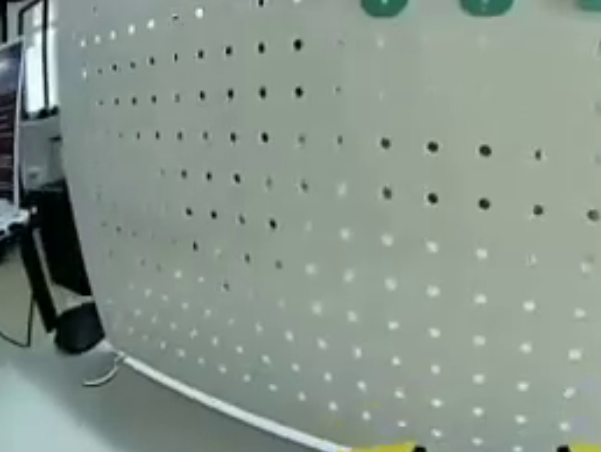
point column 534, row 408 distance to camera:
0.240 meters
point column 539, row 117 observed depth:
0.191 meters
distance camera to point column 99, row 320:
0.549 meters
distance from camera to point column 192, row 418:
0.402 meters
